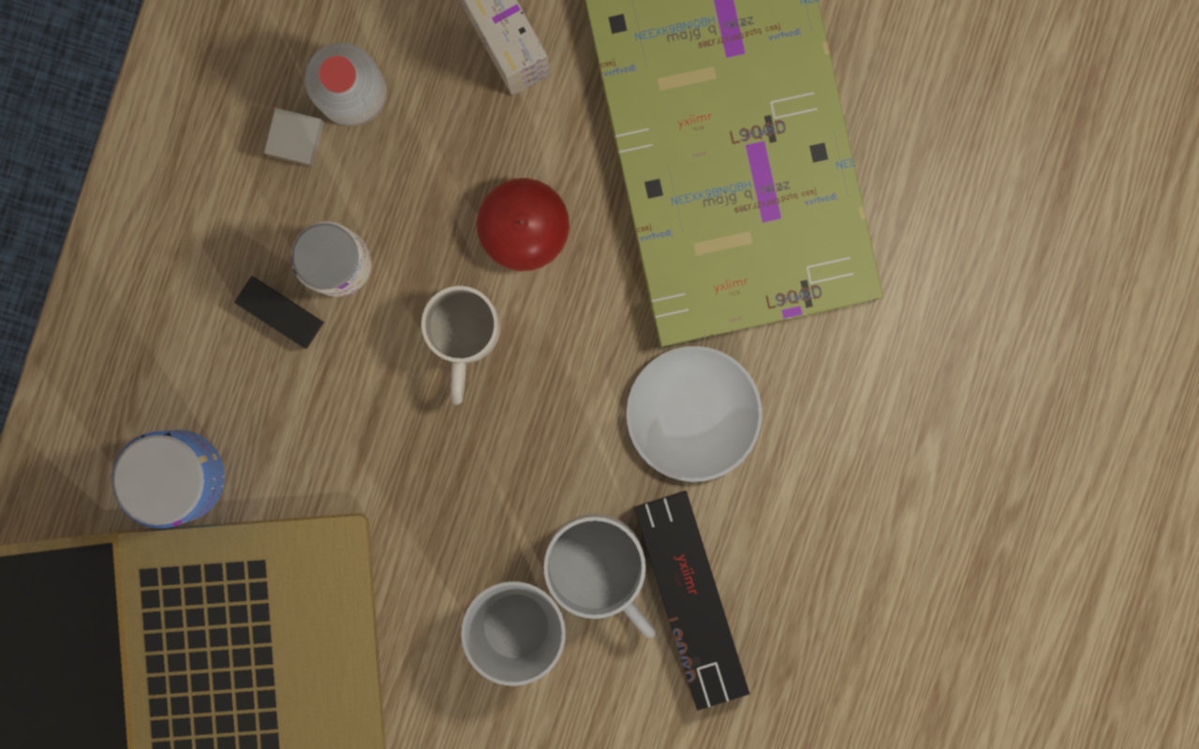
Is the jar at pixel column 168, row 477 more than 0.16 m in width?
no

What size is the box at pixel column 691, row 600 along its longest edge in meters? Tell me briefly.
Estimated 0.19 m.

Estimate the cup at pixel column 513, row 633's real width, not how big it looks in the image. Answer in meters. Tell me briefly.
Looks like 0.09 m.

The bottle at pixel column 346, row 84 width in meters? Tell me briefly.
The bottle at pixel column 346, row 84: about 0.06 m.

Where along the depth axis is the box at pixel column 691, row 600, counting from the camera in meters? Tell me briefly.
About 2.94 m from the camera.

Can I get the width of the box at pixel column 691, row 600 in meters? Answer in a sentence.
It's about 0.05 m across.

